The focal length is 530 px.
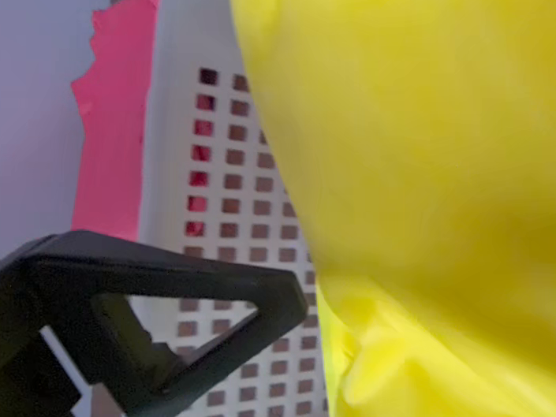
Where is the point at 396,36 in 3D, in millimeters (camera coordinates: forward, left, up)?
(119, -27, 37)

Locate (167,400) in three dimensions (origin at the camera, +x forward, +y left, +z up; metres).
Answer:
(0.194, 0.033, -0.059)

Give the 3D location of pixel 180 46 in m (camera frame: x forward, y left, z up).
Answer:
(0.241, 0.036, 0.062)

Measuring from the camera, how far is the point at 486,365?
0.459ft

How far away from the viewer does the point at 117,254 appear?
18.4cm

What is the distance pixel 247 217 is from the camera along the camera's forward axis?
26.1 cm

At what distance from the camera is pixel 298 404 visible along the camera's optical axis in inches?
10.80

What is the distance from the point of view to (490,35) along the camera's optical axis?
0.102m

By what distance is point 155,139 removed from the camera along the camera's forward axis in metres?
0.244

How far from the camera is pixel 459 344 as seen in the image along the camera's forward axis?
146 millimetres

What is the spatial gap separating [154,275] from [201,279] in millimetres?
14

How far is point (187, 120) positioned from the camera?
24.7 centimetres

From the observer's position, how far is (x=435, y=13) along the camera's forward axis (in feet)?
0.359
